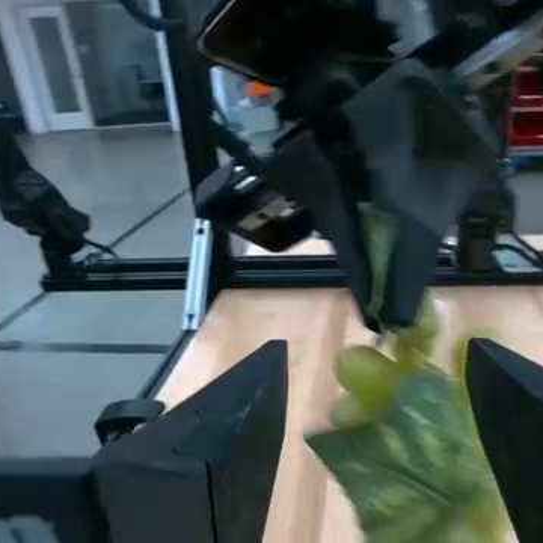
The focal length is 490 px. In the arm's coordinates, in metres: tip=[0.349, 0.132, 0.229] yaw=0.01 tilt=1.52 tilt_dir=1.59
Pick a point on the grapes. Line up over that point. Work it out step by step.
Grapes: pixel (373, 377)
Where the gripper would land: (386, 527)
Gap right in the picture ≈ 0.000 m
Gap up in the picture ≈ 0.028 m
Picture right, in the arm's axes = (cos(yaw), sin(yaw)) = (cos(0.01), sin(0.01)) = (1.000, 0.010)
Picture up, in the arm's axes = (-sin(yaw), cos(yaw)) = (-0.010, 1.000)
Move = gap right × picture right + gap up × picture up = 0.000 × (1.000, 0.010) + 0.028 × (-0.010, 1.000) = (0.000, 0.028) m
Goal = tip + move = (0.349, 0.132) + (0.000, 0.028) = (0.349, 0.160) m
Distance to move = √(0.000² + 0.028²) = 0.028 m
Already lined up (within 0.02 m)? 0.028 ≥ 0.02, so no
